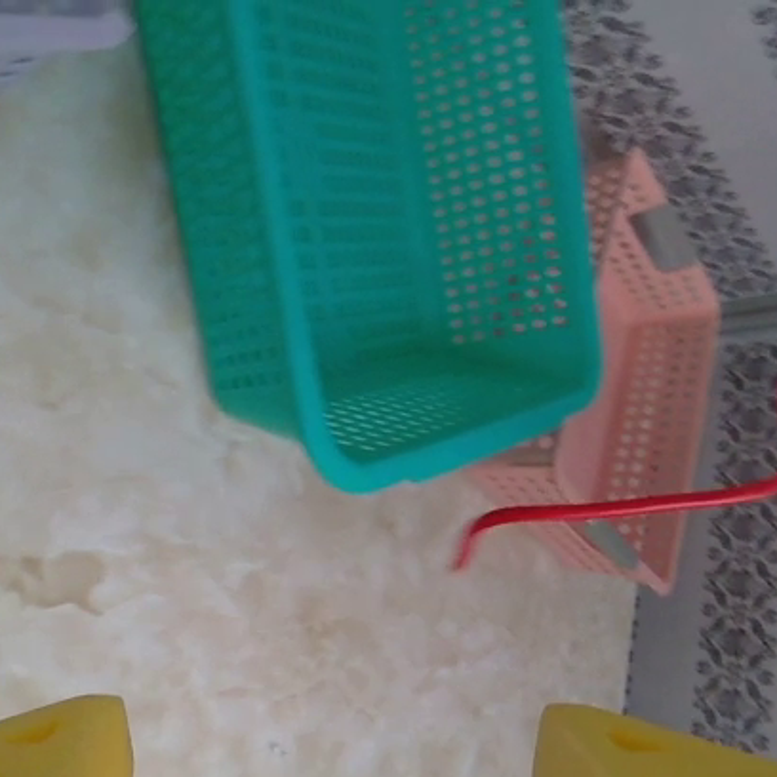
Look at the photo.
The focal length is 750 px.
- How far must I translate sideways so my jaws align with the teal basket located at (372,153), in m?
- 0.024 meters to the right
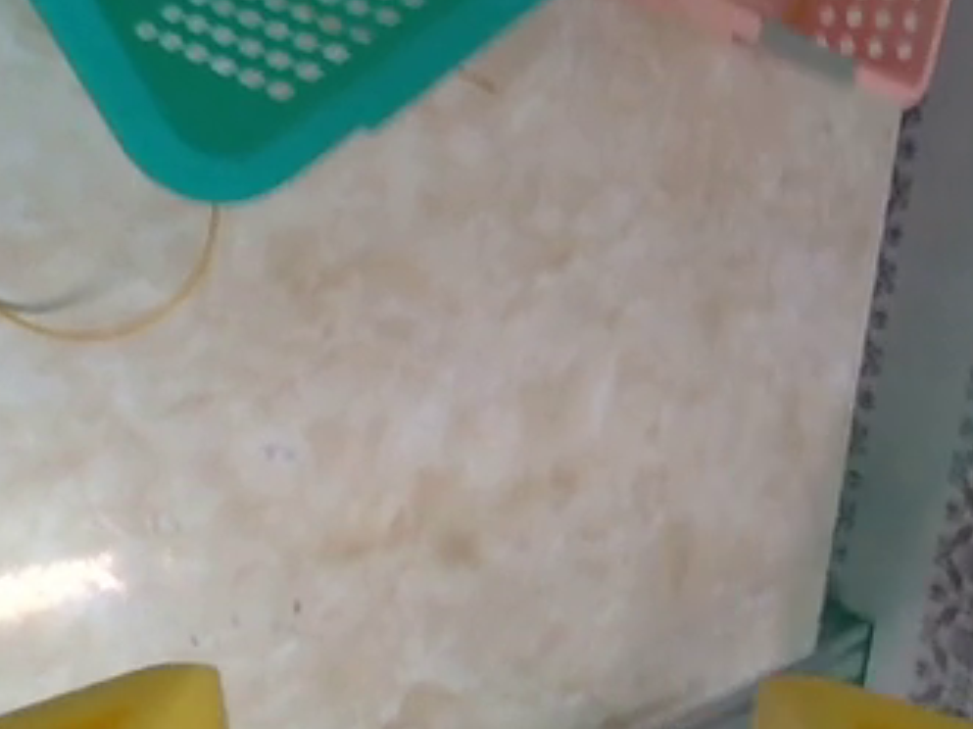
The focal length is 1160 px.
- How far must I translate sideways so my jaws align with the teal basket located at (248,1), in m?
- 0.076 meters to the left
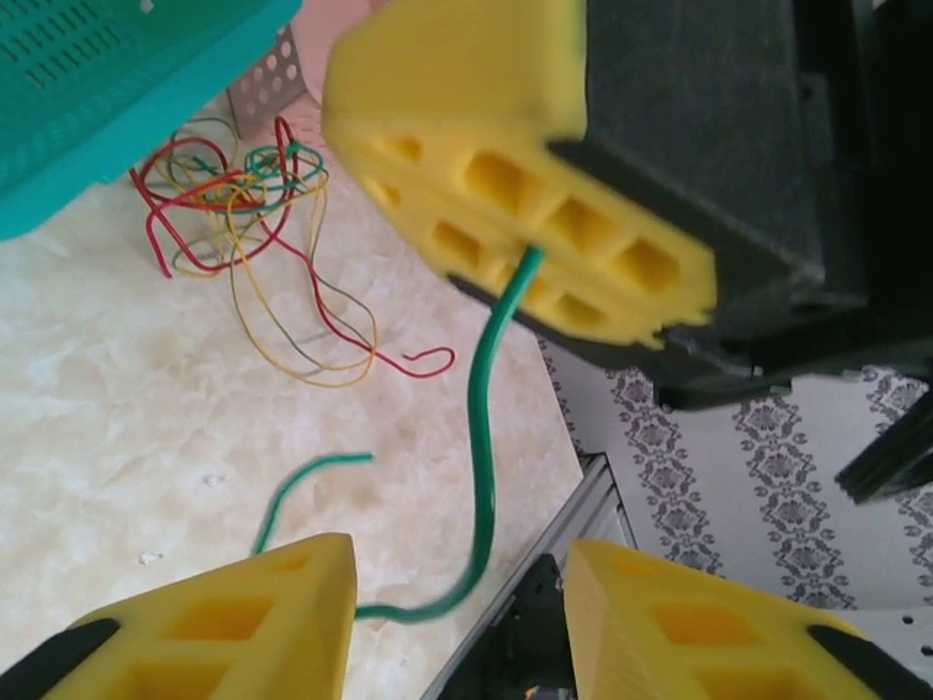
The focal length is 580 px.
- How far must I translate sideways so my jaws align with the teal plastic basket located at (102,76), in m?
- 0.203 meters to the left
